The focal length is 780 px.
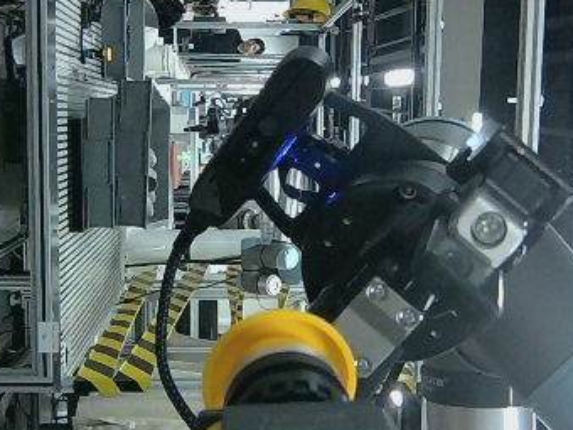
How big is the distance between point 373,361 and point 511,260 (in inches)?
2.13

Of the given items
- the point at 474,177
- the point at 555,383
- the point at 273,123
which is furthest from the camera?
the point at 555,383

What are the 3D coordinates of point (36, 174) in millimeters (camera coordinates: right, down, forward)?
(-589, -95, 1813)

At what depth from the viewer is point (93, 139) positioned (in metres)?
2.15

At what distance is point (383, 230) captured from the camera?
25.8 centimetres

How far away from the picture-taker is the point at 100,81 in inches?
95.13

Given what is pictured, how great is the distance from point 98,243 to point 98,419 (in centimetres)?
54.1

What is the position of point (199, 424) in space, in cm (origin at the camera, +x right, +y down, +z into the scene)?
(-1.8, 4.3, 16.0)

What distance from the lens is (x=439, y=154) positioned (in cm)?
33.9

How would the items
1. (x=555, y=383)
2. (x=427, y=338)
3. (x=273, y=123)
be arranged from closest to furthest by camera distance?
(x=427, y=338) < (x=273, y=123) < (x=555, y=383)

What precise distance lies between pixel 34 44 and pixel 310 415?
1763 mm

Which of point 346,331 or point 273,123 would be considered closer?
point 346,331

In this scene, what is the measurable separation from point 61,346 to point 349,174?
1748mm

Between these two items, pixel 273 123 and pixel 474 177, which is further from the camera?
pixel 273 123

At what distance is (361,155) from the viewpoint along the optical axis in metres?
0.32

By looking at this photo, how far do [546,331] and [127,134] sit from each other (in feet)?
6.15

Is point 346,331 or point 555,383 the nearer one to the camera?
point 346,331

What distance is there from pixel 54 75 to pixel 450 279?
175.6 cm

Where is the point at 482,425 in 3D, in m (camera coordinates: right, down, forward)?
(0.131, 0.140, 0.531)

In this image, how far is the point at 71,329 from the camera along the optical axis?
2056mm

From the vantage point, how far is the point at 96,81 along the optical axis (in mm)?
2358

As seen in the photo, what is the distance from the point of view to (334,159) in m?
0.33

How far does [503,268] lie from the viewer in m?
0.23
